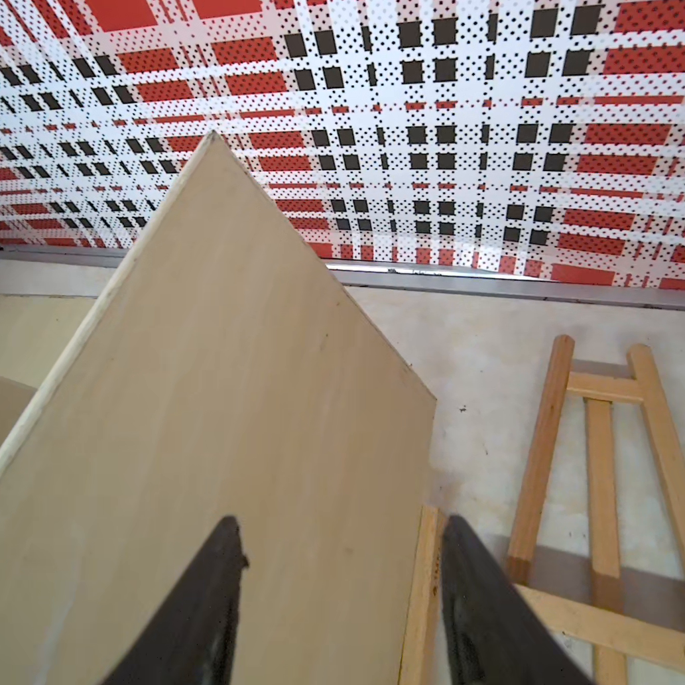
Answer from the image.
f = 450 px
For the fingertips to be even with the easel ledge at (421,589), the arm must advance 14.7 cm.
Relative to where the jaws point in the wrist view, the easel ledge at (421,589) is 25.1 cm down.
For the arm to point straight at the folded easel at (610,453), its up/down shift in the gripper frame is 21.1 cm down.
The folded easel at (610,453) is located 40.2 cm from the end effector's fingertips.
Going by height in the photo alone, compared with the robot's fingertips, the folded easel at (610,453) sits higher.
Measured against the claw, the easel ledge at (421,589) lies right.
